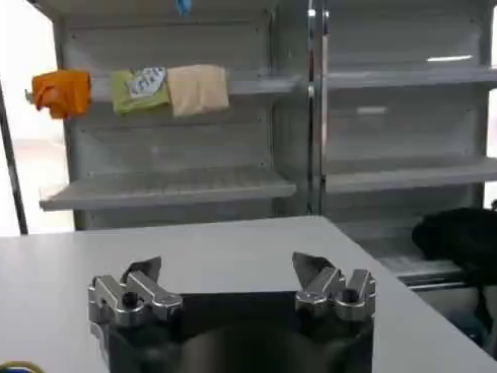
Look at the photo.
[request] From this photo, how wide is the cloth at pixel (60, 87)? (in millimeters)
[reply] The cloth at pixel (60, 87): about 186 mm.
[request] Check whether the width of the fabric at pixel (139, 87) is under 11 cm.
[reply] No.
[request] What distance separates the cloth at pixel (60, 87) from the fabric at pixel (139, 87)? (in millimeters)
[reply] Straight line: 252 mm.
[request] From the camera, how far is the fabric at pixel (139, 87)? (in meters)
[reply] Its depth is about 1.100 m.
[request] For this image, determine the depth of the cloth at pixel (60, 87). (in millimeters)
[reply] Its depth is about 1078 mm.
